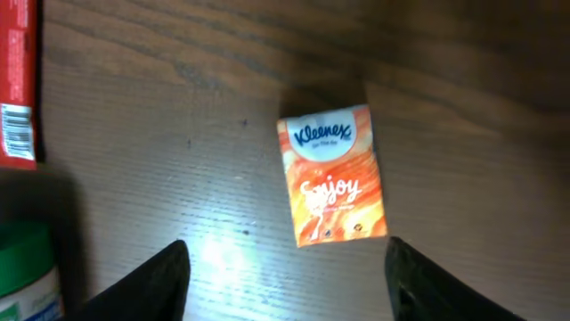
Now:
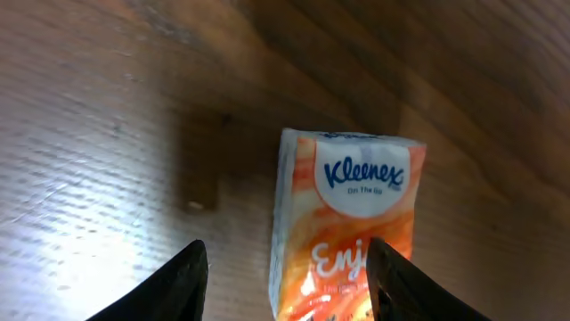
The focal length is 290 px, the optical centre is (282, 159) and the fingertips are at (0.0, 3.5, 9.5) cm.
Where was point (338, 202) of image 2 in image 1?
[308, 154]
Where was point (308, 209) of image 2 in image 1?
[291, 163]
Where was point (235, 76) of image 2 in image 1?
[243, 96]
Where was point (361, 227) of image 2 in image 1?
[328, 167]
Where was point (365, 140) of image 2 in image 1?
[322, 112]
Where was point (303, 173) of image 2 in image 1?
[282, 141]
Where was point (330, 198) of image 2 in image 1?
[302, 153]
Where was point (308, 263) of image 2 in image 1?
[300, 197]
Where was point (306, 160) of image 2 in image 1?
[283, 133]
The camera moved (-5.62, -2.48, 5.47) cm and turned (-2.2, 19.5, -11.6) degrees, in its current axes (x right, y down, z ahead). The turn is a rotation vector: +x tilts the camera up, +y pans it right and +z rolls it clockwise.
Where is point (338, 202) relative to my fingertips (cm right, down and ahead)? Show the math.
Same point in image 1: (308, 154)
Lens distortion: small
Corrected for the turn = (308, 154) rotated by (2.2, -19.5, 11.6) degrees = (210, 138)
Disparity in x = 210 - 338 = -128 px
Pixels from centre = 210 - 282 = -72 px
Depth = (focal length × move right - pixels from centre × move ahead) / disparity = (290 × (-5.62) - (-72) × 5.47) / (-128) = (-1629.8 - (-393.84)) / (-128) = -1235.96 / (-128) = 9.7 cm
Right of the camera = (x - centre x) × depth / focal length = (338 - 282) × 9.7 / 290 = 1.9 cm
Down from the camera = (y - centre y) × depth / focal length = (202 - 159) × 9.7 / 290 = 1.4 cm
Offset = (right, down, depth) - fingertips = (1.9, 1.4, 9.7) - (0.0, 3.5, 9.5) = (1.9, -2.1, 0.2) cm
Would closing now pinch that exact spot? maybe
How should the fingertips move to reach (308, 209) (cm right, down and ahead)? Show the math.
Same point in image 1: (291, 163)
Lens distortion: small
Corrected for the turn = (291, 163) rotated by (2.2, -19.5, 11.6) degrees = (190, 143)
Disparity in x = 190 - 308 = -118 px
Pixels from centre = 190 - 282 = -92 px
Depth = (focal length × move right - pixels from centre × move ahead) / disparity = (290 × (-5.62) - (-92) × 5.47) / (-118) = (-1629.8 - (-503.24)) / (-118) = -1126.56 / (-118) = 9.5 cm
Right of the camera = (x - centre x) × depth / focal length = (308 - 282) × 9.5 / 290 = 0.9 cm
Down from the camera = (y - centre y) × depth / focal length = (209 - 159) × 9.5 / 290 = 1.6 cm
Offset = (right, down, depth) - fingertips = (0.9, 1.6, 9.5) - (0.0, 3.5, 9.5) = (0.9, -1.9, 0.0) cm
Would closing now pinch that exact spot? maybe
